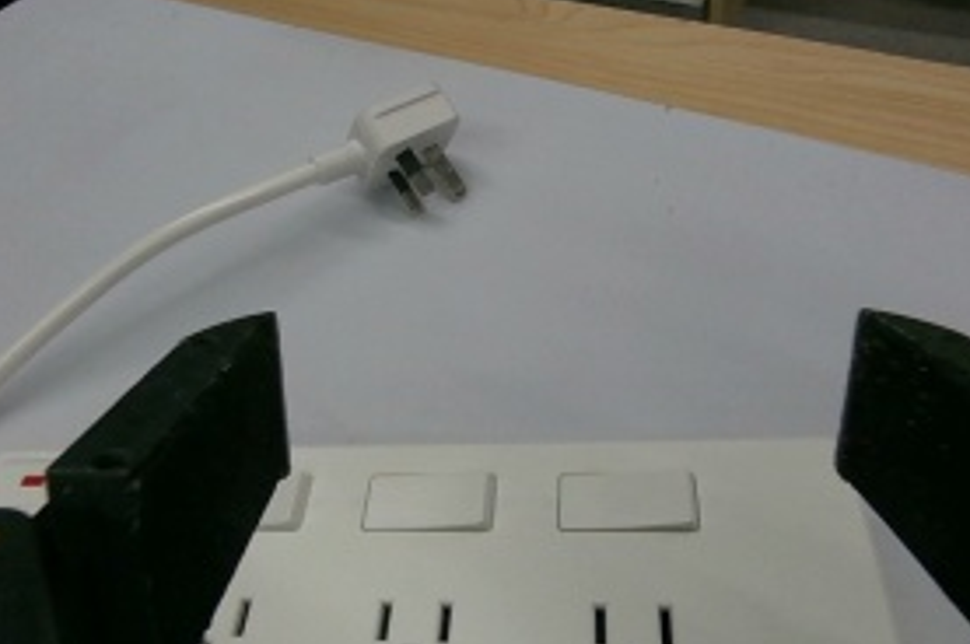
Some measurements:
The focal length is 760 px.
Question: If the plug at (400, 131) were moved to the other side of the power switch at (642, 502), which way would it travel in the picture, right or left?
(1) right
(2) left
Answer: 1

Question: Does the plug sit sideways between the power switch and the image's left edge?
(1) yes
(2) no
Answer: 1

